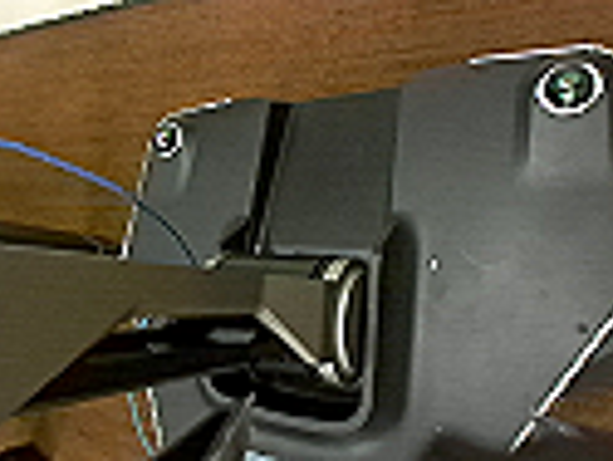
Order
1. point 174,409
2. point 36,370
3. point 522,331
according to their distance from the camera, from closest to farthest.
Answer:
point 36,370
point 522,331
point 174,409

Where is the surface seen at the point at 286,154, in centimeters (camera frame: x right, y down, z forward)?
(-2.7, -10.8, 62.8)

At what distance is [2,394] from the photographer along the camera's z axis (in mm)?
187

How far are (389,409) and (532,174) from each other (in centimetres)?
27.2

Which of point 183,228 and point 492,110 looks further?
point 183,228

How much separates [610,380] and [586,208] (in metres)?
0.158

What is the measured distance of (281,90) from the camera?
28.25 inches

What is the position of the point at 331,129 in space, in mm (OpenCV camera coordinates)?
(34, -138, 605)

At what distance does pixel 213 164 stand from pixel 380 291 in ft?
1.053

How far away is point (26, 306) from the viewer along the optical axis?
194mm

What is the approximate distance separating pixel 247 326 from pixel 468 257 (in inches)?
8.96

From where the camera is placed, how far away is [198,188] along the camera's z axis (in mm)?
640

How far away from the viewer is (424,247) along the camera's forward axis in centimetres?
45.8

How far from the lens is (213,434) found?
0.399 feet

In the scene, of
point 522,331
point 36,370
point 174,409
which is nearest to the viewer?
point 36,370

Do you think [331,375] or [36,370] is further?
[331,375]

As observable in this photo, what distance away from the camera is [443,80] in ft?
1.612

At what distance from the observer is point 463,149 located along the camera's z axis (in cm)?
46.4

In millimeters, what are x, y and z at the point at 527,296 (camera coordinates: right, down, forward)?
(207, 62, 407)

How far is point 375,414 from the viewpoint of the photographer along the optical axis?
1.437 ft

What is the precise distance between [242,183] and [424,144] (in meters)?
0.246

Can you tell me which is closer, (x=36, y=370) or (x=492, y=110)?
(x=36, y=370)

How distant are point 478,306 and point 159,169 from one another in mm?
505
